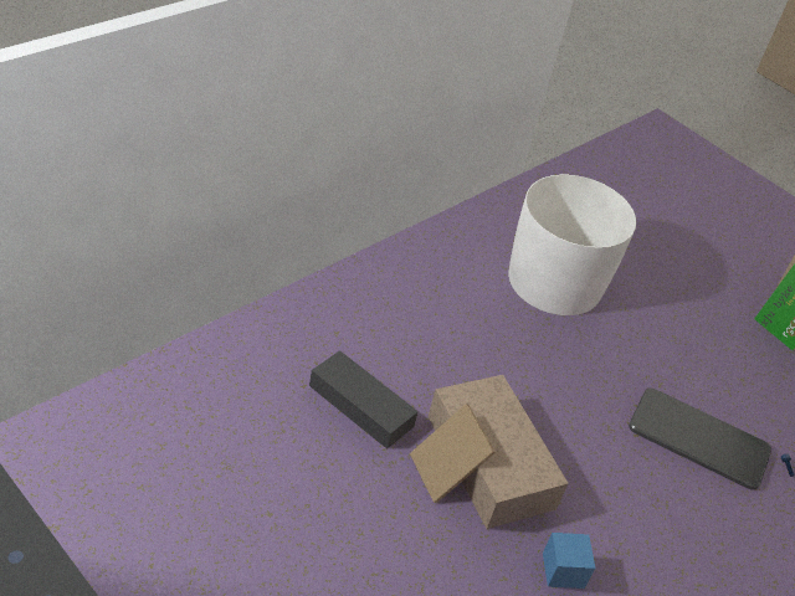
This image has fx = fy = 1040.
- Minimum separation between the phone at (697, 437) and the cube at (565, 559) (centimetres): 17.2
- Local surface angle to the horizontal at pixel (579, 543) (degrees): 0
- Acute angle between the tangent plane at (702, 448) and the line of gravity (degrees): 90
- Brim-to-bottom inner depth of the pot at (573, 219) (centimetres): 10.9
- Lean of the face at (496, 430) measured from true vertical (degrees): 90
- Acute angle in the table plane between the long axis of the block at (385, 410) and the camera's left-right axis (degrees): 41
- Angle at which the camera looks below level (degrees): 43
